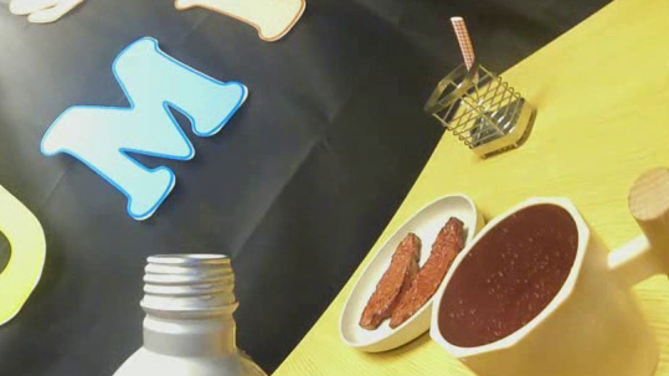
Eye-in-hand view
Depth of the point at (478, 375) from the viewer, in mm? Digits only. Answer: 137
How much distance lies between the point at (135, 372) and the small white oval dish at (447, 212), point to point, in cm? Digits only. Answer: 45
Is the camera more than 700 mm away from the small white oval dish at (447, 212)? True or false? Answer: false
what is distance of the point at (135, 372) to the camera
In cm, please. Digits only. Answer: 9
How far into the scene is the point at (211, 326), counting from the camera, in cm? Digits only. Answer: 10
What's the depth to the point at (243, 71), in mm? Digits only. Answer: 755
